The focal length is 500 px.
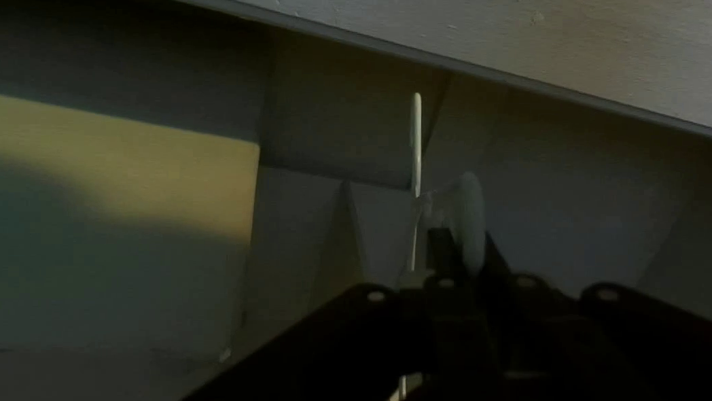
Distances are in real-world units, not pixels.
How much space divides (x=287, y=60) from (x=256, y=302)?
0.535 metres

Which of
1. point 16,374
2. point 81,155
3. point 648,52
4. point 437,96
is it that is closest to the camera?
point 16,374

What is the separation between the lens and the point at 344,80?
3.058 ft

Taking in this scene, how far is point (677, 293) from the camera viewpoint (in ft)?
3.971

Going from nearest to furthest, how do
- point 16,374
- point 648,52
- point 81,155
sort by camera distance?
point 16,374 → point 81,155 → point 648,52

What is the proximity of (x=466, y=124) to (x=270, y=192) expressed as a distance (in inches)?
16.42

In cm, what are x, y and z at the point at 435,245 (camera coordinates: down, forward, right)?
(1.4, 15.5, 2.5)

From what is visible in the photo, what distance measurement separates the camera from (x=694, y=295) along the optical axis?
46.00 inches

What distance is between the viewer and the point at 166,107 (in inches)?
19.51

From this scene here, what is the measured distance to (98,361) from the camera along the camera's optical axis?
252mm

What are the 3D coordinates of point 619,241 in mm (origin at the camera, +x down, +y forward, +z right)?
(103, 1232, 660)

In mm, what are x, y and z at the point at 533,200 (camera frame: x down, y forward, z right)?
(-1, 1128, 406)

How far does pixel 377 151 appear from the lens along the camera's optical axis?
3.319 ft

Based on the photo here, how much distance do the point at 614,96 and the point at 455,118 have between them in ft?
1.683

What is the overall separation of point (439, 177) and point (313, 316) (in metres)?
0.962

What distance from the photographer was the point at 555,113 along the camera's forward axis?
3.381 feet

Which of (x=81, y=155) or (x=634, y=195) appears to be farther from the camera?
(x=634, y=195)

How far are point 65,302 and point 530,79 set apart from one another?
40.9 centimetres

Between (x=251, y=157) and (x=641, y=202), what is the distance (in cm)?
106.9

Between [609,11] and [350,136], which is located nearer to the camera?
[609,11]

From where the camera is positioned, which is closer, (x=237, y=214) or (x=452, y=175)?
(x=237, y=214)

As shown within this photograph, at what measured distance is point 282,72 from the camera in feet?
2.972

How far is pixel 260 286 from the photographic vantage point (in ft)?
3.601
